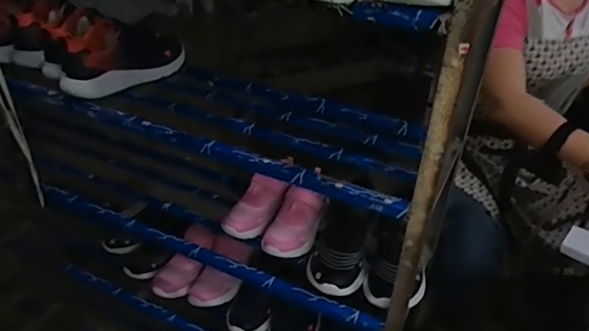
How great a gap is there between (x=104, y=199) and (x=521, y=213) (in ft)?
3.230

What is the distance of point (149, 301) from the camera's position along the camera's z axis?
41.83 inches

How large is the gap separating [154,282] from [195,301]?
106 mm

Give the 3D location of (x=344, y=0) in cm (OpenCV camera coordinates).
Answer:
(5.3, -17.2, 49.8)

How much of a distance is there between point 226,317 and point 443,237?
49.3 cm

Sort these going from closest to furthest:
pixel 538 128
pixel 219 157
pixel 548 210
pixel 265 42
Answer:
pixel 219 157
pixel 538 128
pixel 548 210
pixel 265 42

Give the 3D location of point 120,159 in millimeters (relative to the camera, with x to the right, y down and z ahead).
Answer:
(-399, -14, 1094)

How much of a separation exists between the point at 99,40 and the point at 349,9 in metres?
0.503

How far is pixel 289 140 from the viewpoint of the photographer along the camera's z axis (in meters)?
0.761

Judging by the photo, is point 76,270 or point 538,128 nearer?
point 538,128

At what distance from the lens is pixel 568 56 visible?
1000mm

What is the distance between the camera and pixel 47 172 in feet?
3.474

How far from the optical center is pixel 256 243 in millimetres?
903

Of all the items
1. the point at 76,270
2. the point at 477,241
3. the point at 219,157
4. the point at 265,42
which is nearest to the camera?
the point at 219,157

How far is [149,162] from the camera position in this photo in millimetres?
1113

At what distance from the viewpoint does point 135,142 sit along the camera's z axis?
3.658ft

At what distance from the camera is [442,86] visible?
515 millimetres

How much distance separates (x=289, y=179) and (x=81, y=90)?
1.385 feet

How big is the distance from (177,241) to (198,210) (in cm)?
12.7

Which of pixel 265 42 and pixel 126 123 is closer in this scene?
pixel 126 123

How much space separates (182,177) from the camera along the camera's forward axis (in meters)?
1.124

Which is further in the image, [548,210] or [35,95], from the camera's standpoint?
[548,210]

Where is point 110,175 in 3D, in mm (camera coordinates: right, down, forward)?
(-422, 23, 1091)
